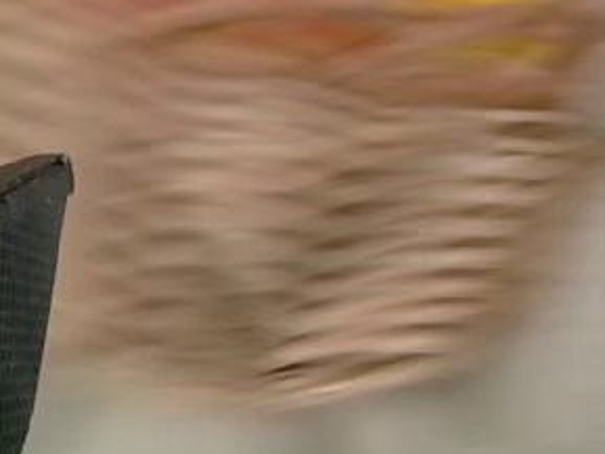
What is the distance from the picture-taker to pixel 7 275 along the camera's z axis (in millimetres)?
80

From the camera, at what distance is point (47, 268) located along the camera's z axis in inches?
3.65

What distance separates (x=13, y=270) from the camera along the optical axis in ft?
0.267

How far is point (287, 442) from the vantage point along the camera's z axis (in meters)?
0.176
